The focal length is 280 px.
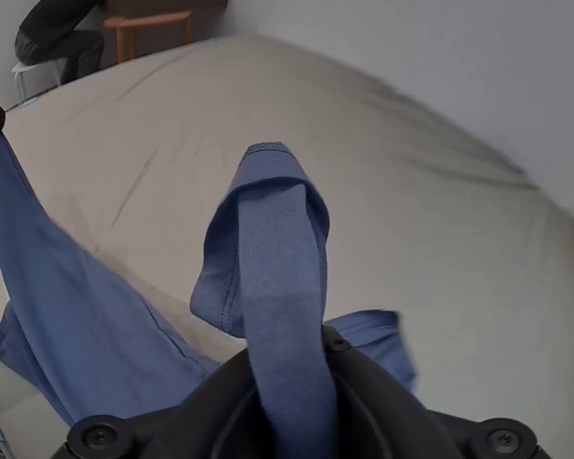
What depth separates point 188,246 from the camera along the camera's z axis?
16.52 inches

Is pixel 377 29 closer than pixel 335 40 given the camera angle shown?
Yes

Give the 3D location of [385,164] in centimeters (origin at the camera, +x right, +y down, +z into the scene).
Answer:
(24.8, -16.4, 65.5)

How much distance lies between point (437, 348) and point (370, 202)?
31.5 cm

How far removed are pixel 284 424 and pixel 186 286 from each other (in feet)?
1.10

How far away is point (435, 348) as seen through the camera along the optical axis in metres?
0.38

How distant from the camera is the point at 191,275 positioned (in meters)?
0.39

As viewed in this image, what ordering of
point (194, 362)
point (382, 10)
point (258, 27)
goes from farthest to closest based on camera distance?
point (258, 27), point (382, 10), point (194, 362)

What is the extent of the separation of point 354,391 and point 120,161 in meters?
0.59

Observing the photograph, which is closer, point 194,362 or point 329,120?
point 194,362

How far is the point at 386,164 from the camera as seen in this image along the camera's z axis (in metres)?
0.65

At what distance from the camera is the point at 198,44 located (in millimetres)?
1018

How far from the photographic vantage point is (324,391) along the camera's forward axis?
7.8 cm

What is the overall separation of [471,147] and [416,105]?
0.945ft

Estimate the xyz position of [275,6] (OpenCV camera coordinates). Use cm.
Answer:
(-7.9, -111.8, 109.3)

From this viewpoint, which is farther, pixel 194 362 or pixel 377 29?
pixel 377 29

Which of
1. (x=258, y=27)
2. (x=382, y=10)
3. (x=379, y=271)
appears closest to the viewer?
(x=379, y=271)

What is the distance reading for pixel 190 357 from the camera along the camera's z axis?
0.29 metres

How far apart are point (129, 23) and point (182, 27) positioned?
13.74 inches

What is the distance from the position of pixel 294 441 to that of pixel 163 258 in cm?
37.7

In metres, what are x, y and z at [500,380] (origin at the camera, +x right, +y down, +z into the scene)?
(0.369, 0.277, 0.343)

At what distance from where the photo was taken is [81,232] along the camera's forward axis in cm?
39.0

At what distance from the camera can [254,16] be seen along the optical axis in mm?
1191
